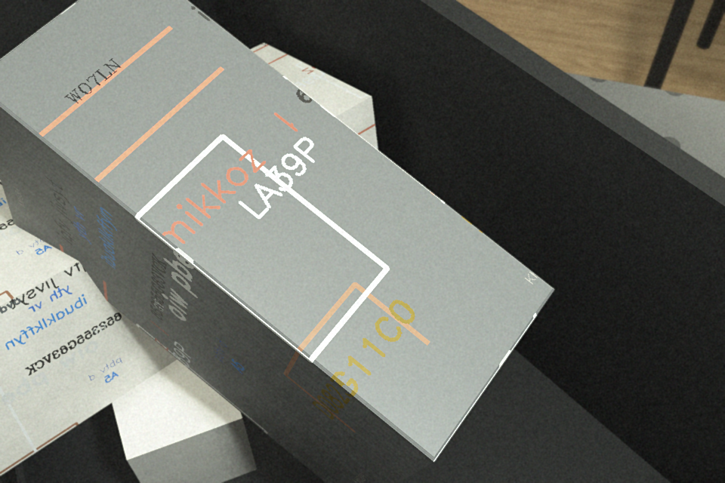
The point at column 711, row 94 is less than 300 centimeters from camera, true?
Yes
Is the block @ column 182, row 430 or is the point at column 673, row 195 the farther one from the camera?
The block @ column 182, row 430
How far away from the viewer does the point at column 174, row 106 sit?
Approximately 25.0 centimeters
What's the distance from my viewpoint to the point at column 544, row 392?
Approximately 41.5 centimeters
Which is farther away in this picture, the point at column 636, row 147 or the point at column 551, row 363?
The point at column 551, row 363
